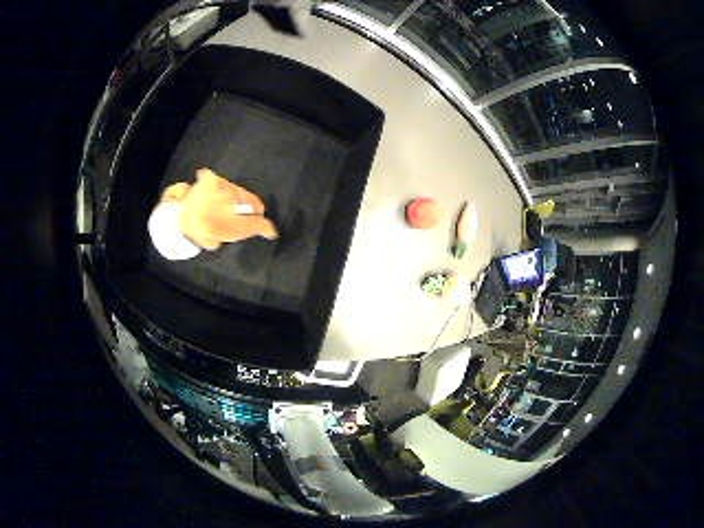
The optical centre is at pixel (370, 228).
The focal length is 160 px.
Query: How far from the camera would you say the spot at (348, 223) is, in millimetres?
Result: 213 mm
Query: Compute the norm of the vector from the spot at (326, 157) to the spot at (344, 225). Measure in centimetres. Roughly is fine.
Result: 18 cm
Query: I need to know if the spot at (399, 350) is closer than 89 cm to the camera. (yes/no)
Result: yes
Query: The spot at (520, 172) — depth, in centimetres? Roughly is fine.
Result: 219 cm
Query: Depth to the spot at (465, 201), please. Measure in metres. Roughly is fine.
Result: 0.56 m
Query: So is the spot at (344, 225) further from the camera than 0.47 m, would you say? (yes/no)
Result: no
